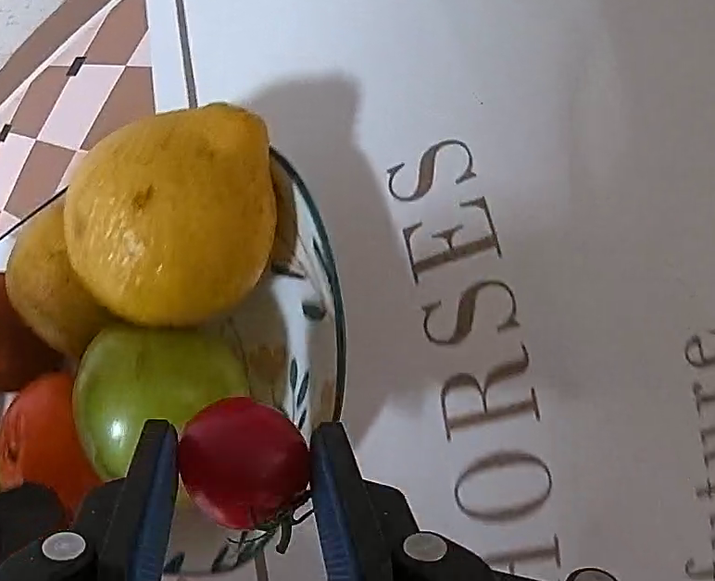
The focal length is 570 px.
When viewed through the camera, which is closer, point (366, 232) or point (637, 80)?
point (637, 80)

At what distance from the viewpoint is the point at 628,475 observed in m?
0.135

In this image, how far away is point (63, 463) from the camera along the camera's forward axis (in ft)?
0.545

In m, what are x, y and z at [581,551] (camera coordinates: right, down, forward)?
(0.064, 0.070, 0.137)

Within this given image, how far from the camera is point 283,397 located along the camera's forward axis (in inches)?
6.92

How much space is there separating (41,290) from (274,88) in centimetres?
11.5

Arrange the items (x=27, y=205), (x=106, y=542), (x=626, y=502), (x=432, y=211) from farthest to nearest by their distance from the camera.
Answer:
(x=27, y=205) > (x=432, y=211) > (x=626, y=502) > (x=106, y=542)

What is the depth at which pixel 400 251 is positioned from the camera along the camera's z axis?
176 mm

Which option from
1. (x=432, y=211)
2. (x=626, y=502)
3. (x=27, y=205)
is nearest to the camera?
(x=626, y=502)

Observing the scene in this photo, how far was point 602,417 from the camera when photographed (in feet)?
0.463

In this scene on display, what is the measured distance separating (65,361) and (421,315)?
0.159m

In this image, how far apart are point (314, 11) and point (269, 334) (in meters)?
0.126

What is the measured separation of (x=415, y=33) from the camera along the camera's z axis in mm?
182

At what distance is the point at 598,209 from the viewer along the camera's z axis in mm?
149

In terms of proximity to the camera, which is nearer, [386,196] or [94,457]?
[94,457]

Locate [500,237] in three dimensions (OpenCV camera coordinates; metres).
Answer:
(0.042, -0.015, 0.162)

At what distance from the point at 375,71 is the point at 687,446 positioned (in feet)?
0.499

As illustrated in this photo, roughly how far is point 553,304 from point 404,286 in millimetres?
46

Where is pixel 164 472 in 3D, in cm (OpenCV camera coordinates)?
(-3.4, 3.4, 9.7)

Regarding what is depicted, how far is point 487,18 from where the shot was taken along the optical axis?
170 mm

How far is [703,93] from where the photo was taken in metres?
0.136

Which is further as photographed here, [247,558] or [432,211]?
[432,211]

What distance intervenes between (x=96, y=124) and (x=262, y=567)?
0.224 meters
